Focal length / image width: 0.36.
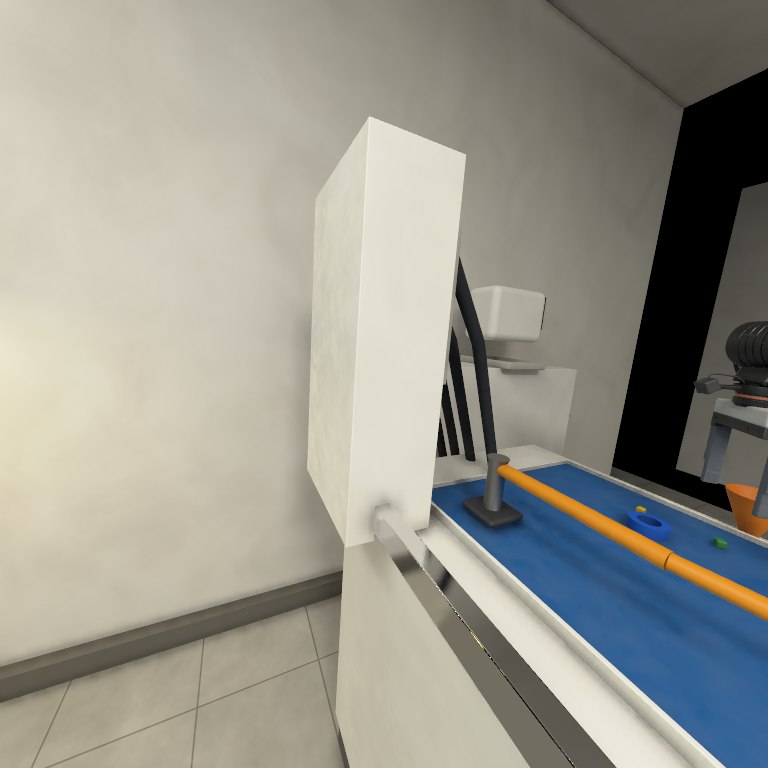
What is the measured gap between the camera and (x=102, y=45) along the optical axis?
868 millimetres

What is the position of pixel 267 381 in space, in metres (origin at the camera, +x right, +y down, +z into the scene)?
(-0.460, -0.010, 1.217)

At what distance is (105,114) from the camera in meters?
0.895

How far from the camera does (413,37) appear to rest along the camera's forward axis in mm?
1223

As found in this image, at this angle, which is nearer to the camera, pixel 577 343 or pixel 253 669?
pixel 253 669

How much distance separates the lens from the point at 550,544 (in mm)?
567

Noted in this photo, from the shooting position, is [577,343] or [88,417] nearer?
[88,417]

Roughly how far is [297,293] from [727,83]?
9.292 feet

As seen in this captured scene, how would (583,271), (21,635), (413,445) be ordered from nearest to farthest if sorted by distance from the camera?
(413,445) → (21,635) → (583,271)

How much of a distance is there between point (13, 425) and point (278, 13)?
5.116 feet

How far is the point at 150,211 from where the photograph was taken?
0.976 metres

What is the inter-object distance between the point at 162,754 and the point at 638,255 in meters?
3.312

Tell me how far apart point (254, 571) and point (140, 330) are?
3.489 feet

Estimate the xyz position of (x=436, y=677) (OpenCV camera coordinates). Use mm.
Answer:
(79, 440, 463)

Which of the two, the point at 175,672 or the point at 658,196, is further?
the point at 658,196

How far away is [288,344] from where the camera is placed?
1.227 m

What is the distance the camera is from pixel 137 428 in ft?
3.484

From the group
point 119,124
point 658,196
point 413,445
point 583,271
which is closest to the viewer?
point 413,445

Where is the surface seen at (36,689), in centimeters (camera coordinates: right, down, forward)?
(-115.8, 101.8, 102.9)

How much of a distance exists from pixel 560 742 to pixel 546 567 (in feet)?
0.998

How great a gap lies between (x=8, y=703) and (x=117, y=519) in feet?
2.047

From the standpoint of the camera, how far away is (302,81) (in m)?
1.089

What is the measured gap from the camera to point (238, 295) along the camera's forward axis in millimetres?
1122
